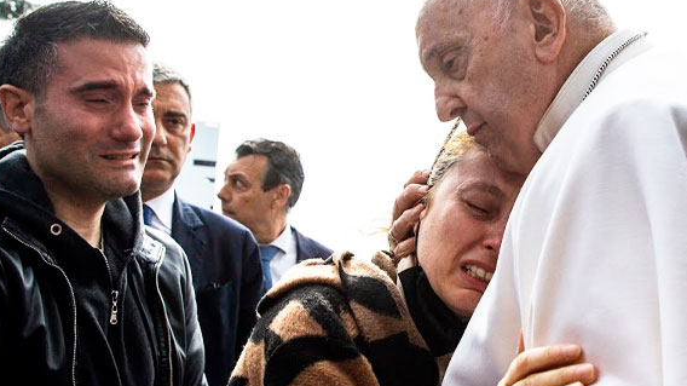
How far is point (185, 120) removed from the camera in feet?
15.2

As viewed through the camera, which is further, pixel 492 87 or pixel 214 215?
pixel 214 215

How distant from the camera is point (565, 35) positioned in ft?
6.30

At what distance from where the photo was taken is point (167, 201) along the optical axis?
4.49 m

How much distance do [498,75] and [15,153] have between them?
68.4 inches

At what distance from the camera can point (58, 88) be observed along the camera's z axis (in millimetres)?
2916

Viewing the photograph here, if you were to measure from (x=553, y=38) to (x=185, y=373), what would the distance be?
6.16ft

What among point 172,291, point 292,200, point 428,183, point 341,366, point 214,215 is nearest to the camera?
point 341,366

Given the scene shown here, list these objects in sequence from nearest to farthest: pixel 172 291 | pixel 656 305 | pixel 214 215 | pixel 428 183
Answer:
1. pixel 656 305
2. pixel 428 183
3. pixel 172 291
4. pixel 214 215

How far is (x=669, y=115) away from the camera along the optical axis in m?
1.40

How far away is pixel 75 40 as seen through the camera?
2952 millimetres

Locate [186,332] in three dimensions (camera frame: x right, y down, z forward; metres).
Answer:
(-0.59, 0.52, 3.10)

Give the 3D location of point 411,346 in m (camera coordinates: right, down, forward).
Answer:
(0.17, 0.37, 1.99)

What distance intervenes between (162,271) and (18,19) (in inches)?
42.2

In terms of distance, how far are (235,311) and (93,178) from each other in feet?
5.30

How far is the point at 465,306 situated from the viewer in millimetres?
2092

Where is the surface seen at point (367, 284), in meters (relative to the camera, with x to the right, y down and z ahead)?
(0.06, 0.23, 2.07)

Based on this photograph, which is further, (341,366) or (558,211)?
(341,366)

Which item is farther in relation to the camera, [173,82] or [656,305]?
[173,82]

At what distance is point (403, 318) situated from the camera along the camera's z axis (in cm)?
203

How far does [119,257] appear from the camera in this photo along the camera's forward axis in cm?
287

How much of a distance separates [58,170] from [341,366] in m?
1.43

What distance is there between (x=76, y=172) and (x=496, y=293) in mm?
1700
